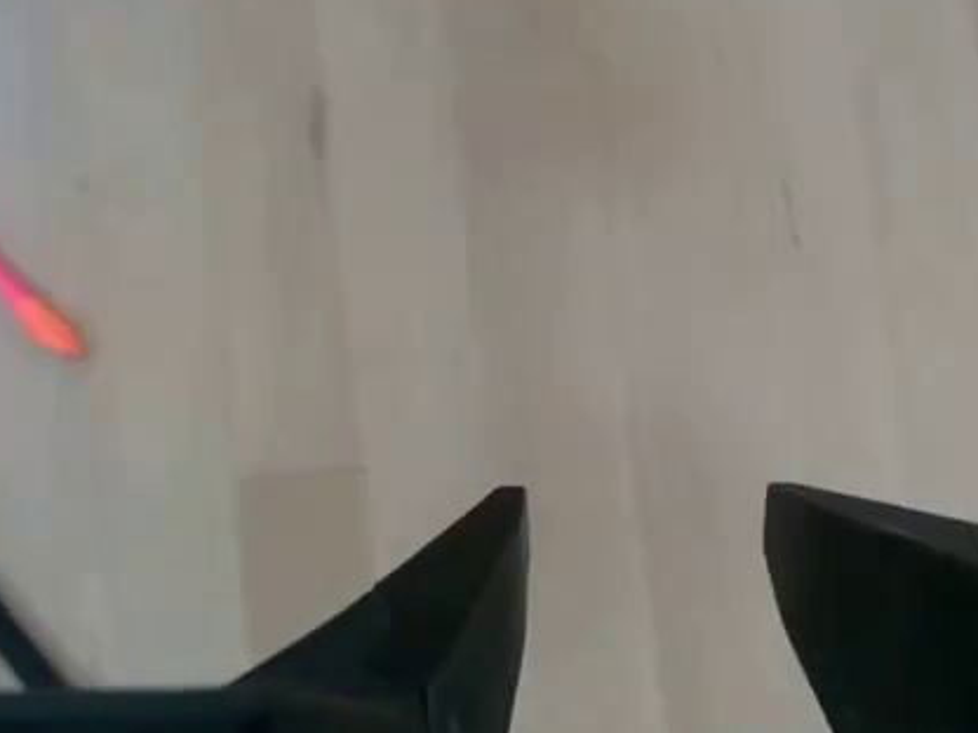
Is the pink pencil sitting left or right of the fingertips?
Left.
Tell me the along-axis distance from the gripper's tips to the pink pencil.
160 mm.
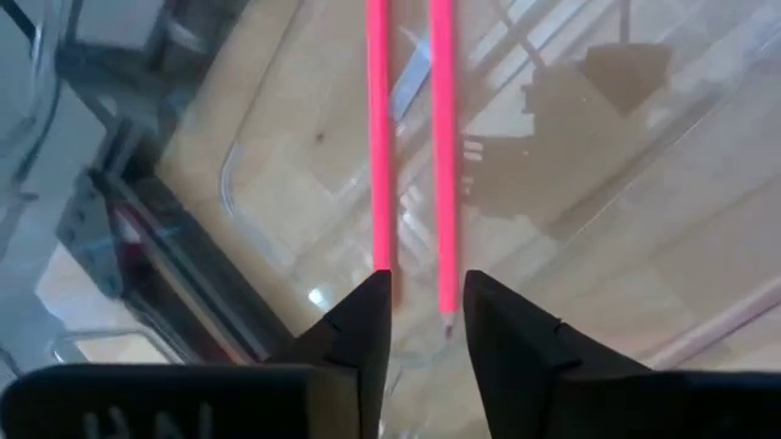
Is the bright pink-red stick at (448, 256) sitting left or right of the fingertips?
Right.
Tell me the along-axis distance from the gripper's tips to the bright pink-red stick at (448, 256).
65 mm.
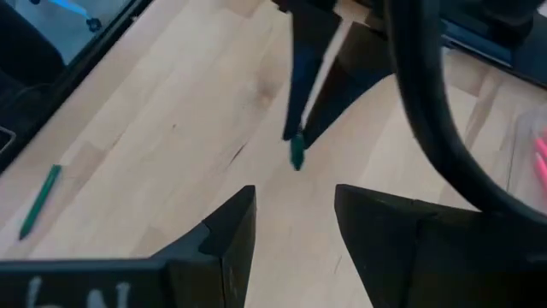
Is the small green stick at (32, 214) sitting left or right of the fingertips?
Left.
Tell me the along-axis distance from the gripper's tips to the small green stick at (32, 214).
172 mm.
